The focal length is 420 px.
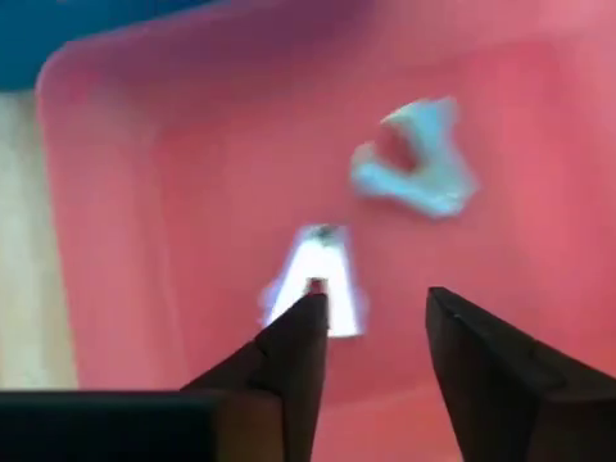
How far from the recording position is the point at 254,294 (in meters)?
0.21

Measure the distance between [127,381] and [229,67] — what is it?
15.1 centimetres

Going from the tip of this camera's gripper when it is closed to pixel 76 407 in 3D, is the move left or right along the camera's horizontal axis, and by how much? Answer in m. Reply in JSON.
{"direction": "left", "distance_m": 0.037}

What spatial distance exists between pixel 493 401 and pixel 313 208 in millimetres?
150

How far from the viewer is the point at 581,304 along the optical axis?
0.18 metres

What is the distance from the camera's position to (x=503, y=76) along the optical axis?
7.99 inches

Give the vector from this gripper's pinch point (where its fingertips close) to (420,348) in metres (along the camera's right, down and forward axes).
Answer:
(0.036, 0.037, 0.085)

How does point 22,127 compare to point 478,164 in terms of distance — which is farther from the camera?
point 22,127

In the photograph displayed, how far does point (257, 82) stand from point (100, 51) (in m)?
0.07

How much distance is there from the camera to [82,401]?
0.04m

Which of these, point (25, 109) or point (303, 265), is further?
point (25, 109)

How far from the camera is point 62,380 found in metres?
0.22

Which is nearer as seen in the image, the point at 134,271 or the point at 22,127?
the point at 134,271

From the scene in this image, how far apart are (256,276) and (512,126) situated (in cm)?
14.8

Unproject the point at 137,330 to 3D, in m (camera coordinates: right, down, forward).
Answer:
(-0.076, 0.045, 0.191)

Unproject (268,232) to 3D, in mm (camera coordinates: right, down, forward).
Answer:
(-19, 1, 212)

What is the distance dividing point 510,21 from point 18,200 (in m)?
0.28

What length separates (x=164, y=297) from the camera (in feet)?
0.70

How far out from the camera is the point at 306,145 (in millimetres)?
214

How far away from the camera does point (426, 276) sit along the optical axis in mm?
197

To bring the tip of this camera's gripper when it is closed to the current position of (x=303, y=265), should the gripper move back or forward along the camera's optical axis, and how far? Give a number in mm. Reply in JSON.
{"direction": "forward", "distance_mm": 84}

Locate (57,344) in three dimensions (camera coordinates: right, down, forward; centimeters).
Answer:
(-13.0, 5.9, 22.2)

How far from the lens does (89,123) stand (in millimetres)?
189

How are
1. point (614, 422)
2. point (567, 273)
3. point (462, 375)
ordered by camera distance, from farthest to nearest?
point (567, 273), point (462, 375), point (614, 422)

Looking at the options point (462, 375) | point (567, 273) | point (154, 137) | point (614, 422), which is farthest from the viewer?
point (154, 137)

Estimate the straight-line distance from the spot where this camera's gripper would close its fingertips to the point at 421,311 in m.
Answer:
0.10

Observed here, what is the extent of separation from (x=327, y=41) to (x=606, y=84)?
0.461 feet
